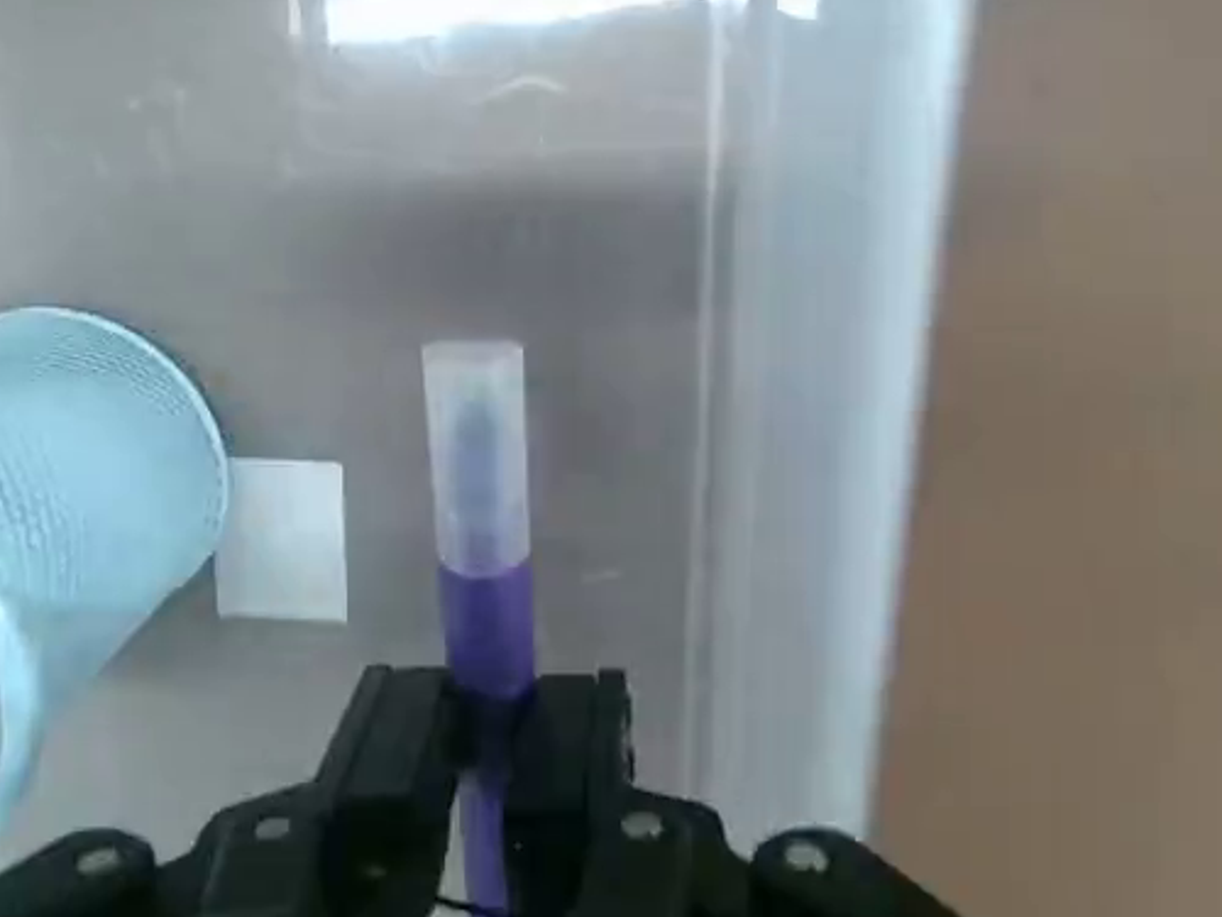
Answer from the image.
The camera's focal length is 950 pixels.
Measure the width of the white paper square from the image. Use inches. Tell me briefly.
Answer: The span of the white paper square from edge to edge is 1.2 inches.
